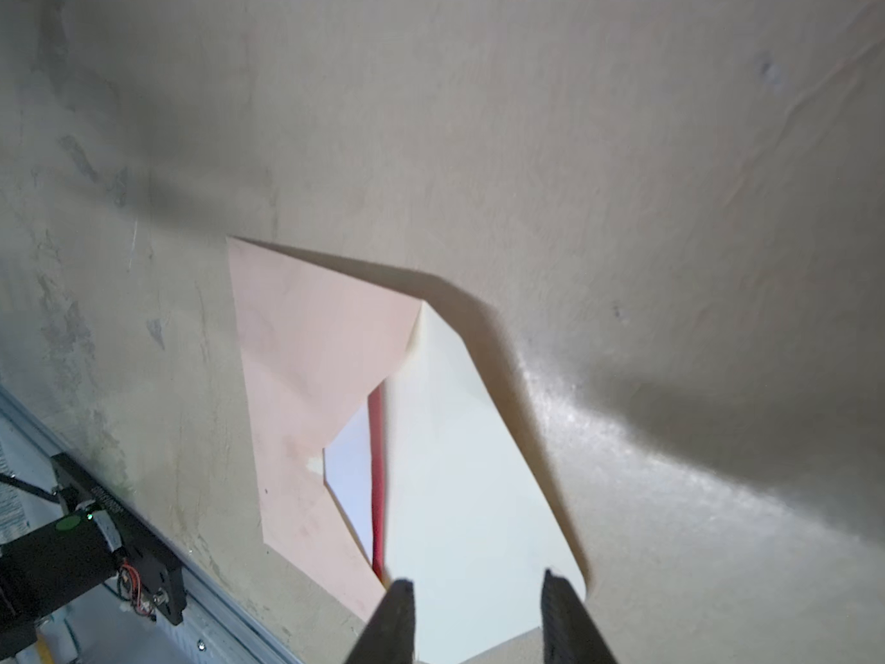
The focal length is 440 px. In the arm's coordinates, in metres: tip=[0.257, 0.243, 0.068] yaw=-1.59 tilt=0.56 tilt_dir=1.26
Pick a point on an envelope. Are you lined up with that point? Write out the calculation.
Envelope: at (334, 339)
Spot straight below the gripper: (559, 487)
Offset right in the image ~ -0.091 m
Offset up in the image ~ 0.033 m
Image right, in the arm's axes = (cos(yaw), sin(yaw)) = (cos(-1.59), sin(-1.59)) = (-0.019, -1.000)
Image up, in the arm's axes = (-sin(yaw), cos(yaw)) = (1.000, -0.019)
Move = offset right * image right + offset up * image up = -0.091 * (-0.019, -1.000) + 0.033 * (1.000, -0.019) = (0.035, 0.090) m
Target = tip + move = (0.257, 0.243) + (0.035, 0.090) = (0.292, 0.333) m
Length of the move = sqrt(0.035**2 + 0.090**2) = 0.097 m
Lined up (within 0.02 m)? 0.097 >= 0.02, so no
